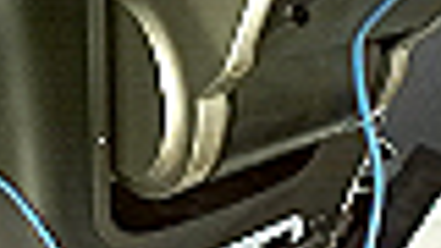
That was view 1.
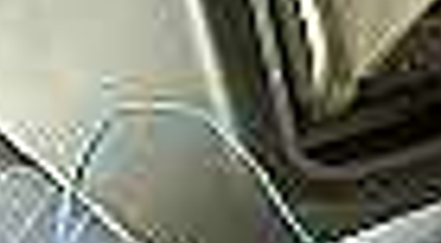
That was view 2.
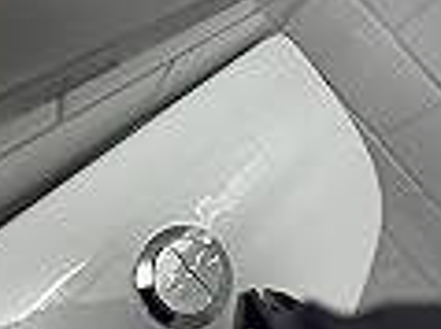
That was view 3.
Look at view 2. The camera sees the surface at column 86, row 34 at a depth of 385 mm.
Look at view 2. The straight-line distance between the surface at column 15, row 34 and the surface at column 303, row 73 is 185 mm.
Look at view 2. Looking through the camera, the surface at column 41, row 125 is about 375 mm away.
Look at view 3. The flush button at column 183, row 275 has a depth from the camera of 200 mm.
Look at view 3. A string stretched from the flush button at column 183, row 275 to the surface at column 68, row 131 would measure 108 mm.
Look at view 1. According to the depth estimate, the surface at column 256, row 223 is 424 mm from the camera.
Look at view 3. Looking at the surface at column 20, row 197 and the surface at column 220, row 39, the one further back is the surface at column 220, row 39.
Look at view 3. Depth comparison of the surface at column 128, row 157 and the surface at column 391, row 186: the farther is the surface at column 391, row 186.
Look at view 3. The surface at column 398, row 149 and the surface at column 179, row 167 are 255 mm apart.
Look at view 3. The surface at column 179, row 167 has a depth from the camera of 226 mm.
